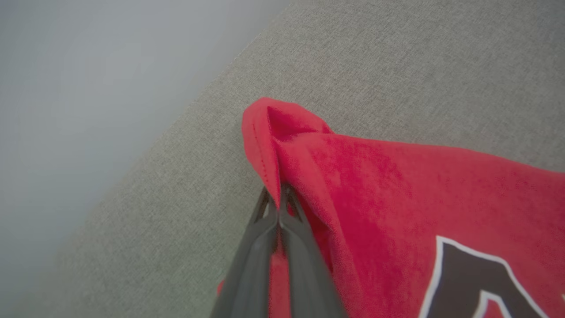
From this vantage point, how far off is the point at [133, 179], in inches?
about 7.1 inches
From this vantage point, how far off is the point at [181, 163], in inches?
about 6.9 inches
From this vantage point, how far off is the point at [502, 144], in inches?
about 5.5 inches
